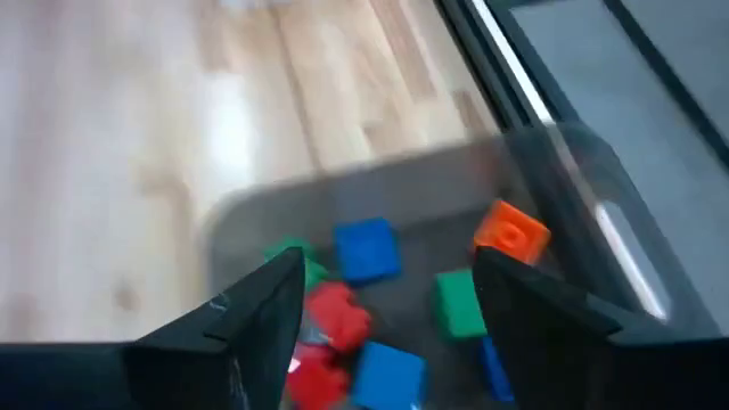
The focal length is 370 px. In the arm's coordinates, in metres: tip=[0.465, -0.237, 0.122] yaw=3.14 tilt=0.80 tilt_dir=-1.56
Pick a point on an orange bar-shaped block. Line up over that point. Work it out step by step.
Orange bar-shaped block: at (513, 232)
Where the gripper would land: (385, 323)
Offset right in the picture ≈ 0.075 m
Offset up in the picture ≈ 0.046 m
Picture right, in the arm's axes = (cos(yaw), sin(yaw)) = (cos(3.14), sin(3.14)) = (-1.000, 0.002)
Picture up, in the arm's axes = (-sin(yaw), cos(yaw)) = (-0.002, -1.000)
Move = offset right × picture right + offset up × picture up = 0.075 × (-1.000, 0.002) + 0.046 × (-0.002, -1.000) = (-0.075, -0.046) m
New position = tip + move = (0.465, -0.237) + (-0.075, -0.046) = (0.390, -0.283) m
Length of the move = √((-0.075)² + (-0.046)²) = 0.088 m
Lined up before moving (within 0.02 m)? 0.088 ≥ 0.02, so no
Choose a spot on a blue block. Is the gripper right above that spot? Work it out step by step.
Blue block: at (391, 371)
Where the gripper would land: (385, 323)
Offset right in the picture ≈ 0.002 m
Offset up in the picture ≈ -0.027 m
Picture right, in the arm's axes = (cos(yaw), sin(yaw)) = (cos(3.14), sin(3.14)) = (-1.000, 0.002)
Picture up, in the arm's axes = (-sin(yaw), cos(yaw)) = (-0.002, -1.000)
Move = offset right × picture right + offset up × picture up = 0.002 × (-1.000, 0.002) + (-0.027) × (-0.002, -1.000) = (-0.002, 0.027) m
New position = tip + move = (0.465, -0.237) + (-0.002, 0.027) = (0.463, -0.210) m
Length of the move = √((-0.002)² + 0.027²) = 0.027 m
Lined up (within 0.02 m)? 0.027 ≥ 0.02, so no
